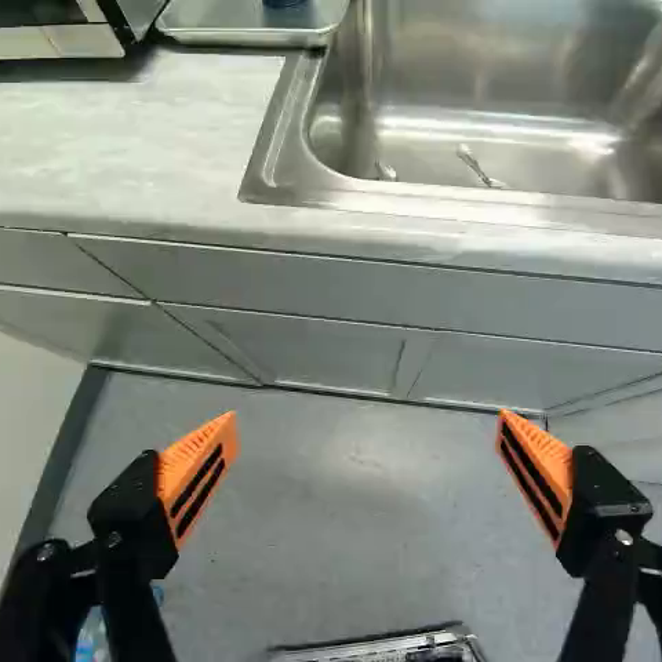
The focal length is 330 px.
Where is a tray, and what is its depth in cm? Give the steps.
Position in the image: (239, 36)
Edges: (155, 24), (337, 24)
Span in the image = 337 - 155 = 182 px
True span ≈ 22.5 cm
Depth = focal length · true span / span in the image = 330 · 22.5 / 182 = 40.8 cm
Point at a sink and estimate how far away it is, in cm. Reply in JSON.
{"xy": [504, 68], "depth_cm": 53.7}
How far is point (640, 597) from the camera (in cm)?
10.5
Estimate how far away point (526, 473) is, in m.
0.148
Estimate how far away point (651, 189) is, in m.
0.518
